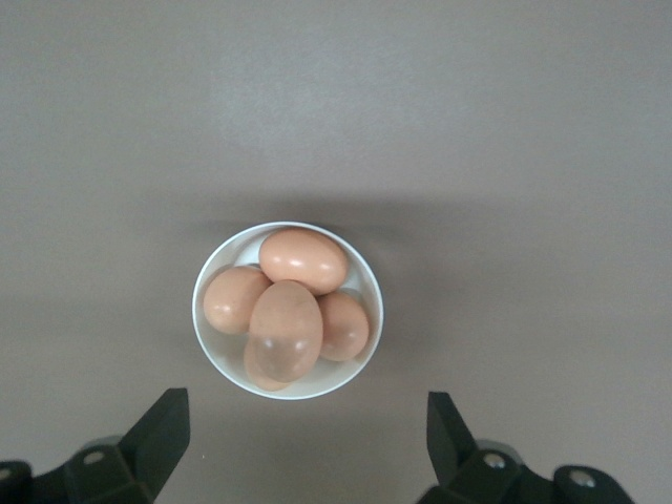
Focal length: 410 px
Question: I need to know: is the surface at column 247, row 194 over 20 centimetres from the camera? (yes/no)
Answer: yes

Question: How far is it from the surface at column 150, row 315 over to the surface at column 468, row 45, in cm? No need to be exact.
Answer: approximately 29 centimetres

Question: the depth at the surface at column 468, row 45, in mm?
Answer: approximately 255 millimetres

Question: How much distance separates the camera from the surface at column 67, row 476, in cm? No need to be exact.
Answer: approximately 10 centimetres

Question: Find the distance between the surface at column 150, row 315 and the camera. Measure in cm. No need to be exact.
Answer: approximately 30 centimetres

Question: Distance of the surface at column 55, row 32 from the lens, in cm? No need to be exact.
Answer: approximately 26 centimetres

